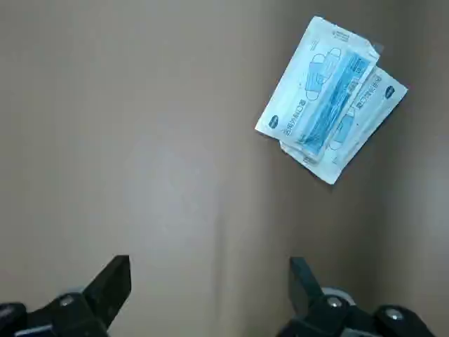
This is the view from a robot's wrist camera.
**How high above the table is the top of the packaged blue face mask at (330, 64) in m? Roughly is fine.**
0.03 m

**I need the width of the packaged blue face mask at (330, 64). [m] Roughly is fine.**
0.14 m

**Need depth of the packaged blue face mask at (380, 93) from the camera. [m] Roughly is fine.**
0.54 m

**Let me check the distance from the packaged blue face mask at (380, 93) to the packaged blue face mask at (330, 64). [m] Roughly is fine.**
0.12 m

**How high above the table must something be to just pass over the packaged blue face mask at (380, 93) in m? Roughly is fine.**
0.02 m

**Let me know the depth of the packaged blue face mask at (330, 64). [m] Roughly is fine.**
0.53 m

